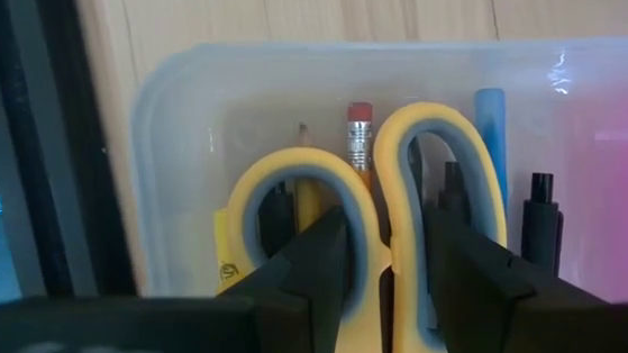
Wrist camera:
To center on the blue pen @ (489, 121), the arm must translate right.
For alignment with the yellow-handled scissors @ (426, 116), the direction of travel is right.
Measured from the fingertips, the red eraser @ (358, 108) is 4 cm away.
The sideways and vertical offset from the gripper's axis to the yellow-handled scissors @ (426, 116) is 1 cm right and 3 cm up.
